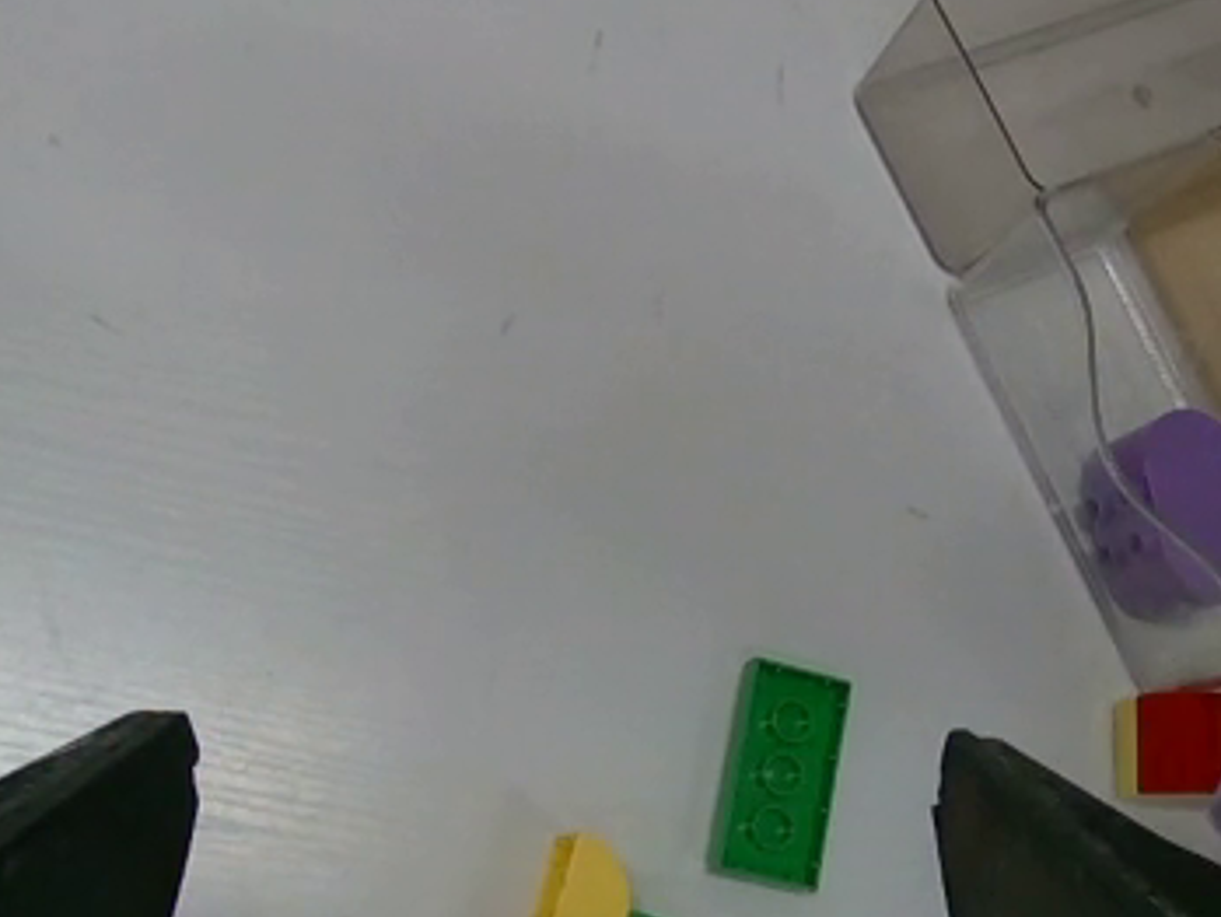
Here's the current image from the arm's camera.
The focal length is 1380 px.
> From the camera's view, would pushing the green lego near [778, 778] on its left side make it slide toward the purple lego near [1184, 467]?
yes
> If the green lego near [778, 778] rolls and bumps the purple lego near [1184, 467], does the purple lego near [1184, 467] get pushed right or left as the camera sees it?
right
